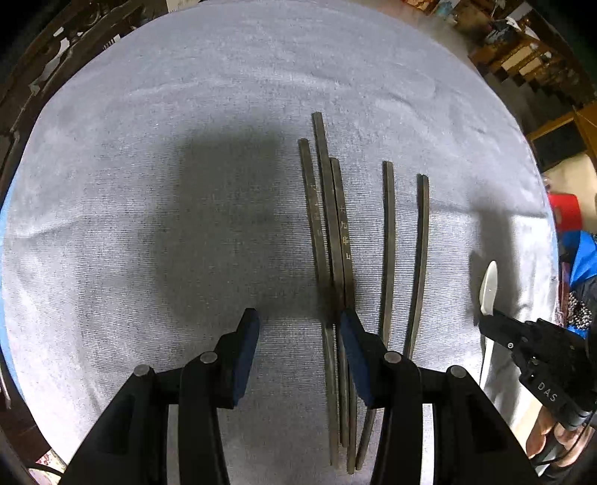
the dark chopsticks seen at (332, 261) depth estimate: 140 mm
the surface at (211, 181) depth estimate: 135 mm
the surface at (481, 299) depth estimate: 161 mm
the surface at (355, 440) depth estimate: 128 mm
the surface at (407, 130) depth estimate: 166 mm
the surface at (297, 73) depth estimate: 154 mm
